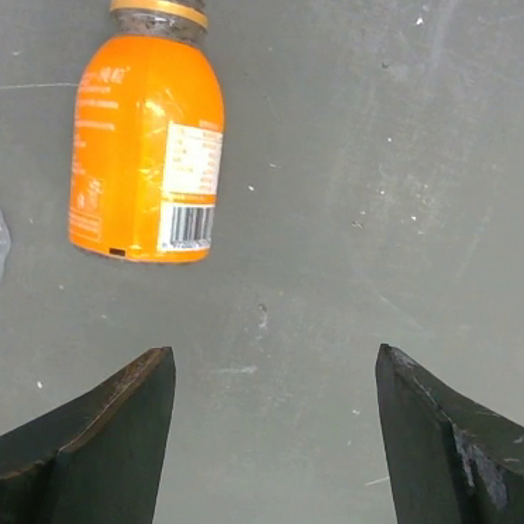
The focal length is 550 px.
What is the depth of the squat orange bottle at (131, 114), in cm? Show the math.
Real size ≈ 5.8 cm
Edges: (75, 111), (222, 121)
Apparent size = √((222 - 75)² + (121 - 111)²) = 147 px
Depth = focal length × real size / apparent size = 550 × 5.8 / 147 = 21.7 cm
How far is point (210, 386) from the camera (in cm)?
32.0
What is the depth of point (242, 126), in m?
0.274
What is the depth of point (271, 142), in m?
0.276
